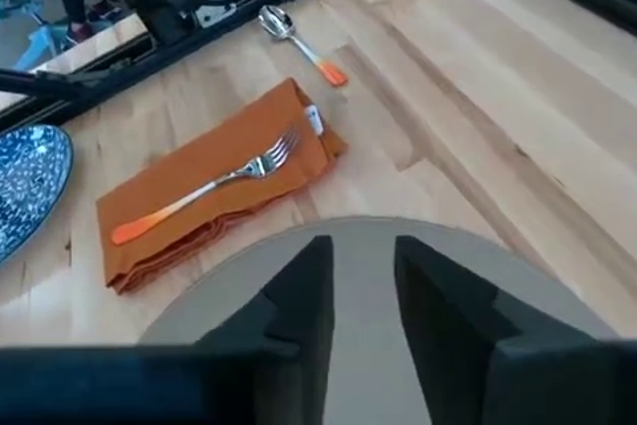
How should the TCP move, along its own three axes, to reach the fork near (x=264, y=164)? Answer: left 2.6 in, down 2.4 in and forward 10.6 in
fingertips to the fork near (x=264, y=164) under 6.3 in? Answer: no
